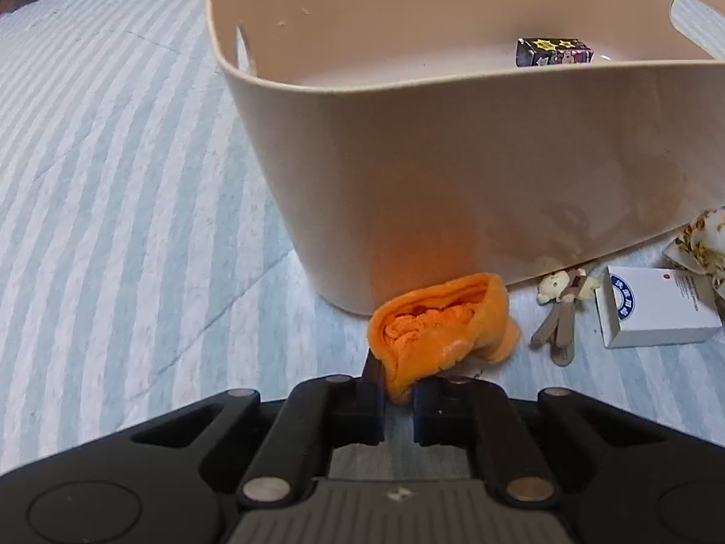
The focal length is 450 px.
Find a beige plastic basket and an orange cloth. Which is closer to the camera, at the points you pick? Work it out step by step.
Beige plastic basket: at (519, 147), depth ≈ 10.8 cm
Orange cloth: at (441, 327), depth ≈ 12.9 cm
Comparison: 10.8 < 12.9
Closer to the camera: beige plastic basket
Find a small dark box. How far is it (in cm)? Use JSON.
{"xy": [552, 51], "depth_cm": 27.4}
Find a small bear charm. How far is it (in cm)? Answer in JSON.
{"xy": [560, 305], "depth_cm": 17.2}
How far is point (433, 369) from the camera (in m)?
0.12
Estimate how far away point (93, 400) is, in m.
0.15
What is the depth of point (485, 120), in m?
0.10
